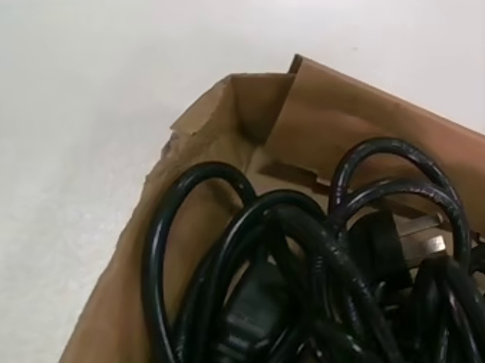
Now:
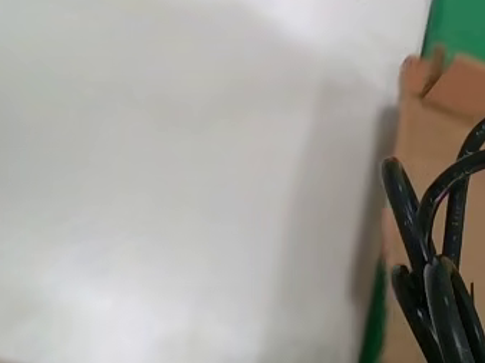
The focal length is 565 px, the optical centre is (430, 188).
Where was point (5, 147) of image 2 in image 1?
out of view
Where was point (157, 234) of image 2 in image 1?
[387, 25]
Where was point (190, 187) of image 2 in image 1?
out of view
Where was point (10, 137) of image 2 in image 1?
out of view
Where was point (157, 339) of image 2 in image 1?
hidden
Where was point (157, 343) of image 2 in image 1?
hidden
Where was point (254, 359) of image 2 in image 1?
out of view
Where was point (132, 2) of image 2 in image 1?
out of view
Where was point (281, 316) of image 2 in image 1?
out of view
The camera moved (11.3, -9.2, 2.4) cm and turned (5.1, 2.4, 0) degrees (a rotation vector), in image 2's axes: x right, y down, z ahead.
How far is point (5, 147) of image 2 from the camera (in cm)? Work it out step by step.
Same point in image 1: out of view, so can't triangulate
Depth by eye ~ 29.8 cm
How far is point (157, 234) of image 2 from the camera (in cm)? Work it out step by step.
Same point in image 1: (387, 25)
Lens distortion: small
Without the rotation = (387, 25) rotated by (-5.1, -2.4, 0) degrees = (364, 78)
Disparity in x = 364 - 157 = 207 px
Pixels from centre = 364 - 430 = -66 px
Depth = (focal length * move right - pixels from centre * move ahead) / disparity = (565 * 11.3 - (-66) * 2.4) / 207 = (6384.5 - (-158.4)) / 207 = 6542.9 / 207 = 31.6 cm
